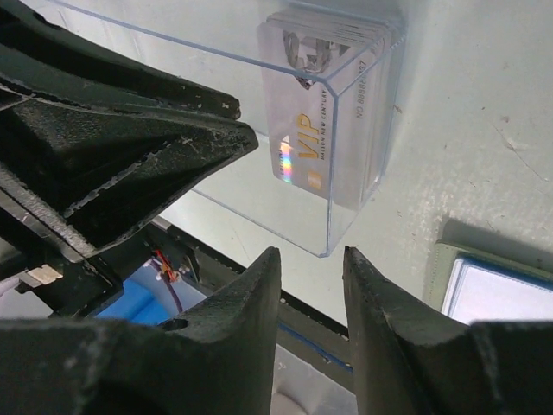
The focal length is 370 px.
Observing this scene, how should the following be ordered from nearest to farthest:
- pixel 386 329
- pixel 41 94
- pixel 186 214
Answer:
pixel 386 329 → pixel 41 94 → pixel 186 214

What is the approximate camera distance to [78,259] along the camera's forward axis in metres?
0.15

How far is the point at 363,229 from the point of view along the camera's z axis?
0.815 feet

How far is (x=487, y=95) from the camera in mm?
146

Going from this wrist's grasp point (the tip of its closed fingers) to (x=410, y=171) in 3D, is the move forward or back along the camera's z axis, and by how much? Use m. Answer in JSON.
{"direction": "forward", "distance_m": 0.045}

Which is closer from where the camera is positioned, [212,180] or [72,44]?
[72,44]

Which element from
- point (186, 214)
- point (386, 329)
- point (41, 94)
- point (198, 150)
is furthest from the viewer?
point (186, 214)

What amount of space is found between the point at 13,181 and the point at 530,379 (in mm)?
136

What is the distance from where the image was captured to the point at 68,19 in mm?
308

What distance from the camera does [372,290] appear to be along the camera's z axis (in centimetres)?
9.4

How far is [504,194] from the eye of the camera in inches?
6.62

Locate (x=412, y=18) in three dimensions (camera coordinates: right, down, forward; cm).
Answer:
(5.6, -7.7, 14.6)

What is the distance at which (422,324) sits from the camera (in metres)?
0.07

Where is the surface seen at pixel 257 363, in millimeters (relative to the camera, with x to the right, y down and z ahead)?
(-4, 34, 80)

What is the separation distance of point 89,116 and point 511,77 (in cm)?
15.5

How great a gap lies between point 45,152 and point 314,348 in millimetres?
367

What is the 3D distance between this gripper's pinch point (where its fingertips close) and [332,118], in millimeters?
58

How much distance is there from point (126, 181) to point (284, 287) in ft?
0.84

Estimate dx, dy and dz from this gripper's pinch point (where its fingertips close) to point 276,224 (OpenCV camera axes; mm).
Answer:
(-13, -4, 164)

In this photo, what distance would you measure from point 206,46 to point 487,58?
16.1cm

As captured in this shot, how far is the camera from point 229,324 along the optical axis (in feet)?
0.24

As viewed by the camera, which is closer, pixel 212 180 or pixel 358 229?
pixel 358 229

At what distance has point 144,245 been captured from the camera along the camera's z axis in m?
0.51

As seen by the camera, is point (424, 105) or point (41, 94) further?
point (424, 105)

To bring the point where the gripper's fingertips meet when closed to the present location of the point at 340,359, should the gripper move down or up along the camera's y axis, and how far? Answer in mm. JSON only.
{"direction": "down", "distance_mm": 151}

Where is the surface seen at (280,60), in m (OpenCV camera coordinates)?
(0.002, -0.064, 0.164)

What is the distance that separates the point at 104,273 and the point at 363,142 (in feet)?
1.32
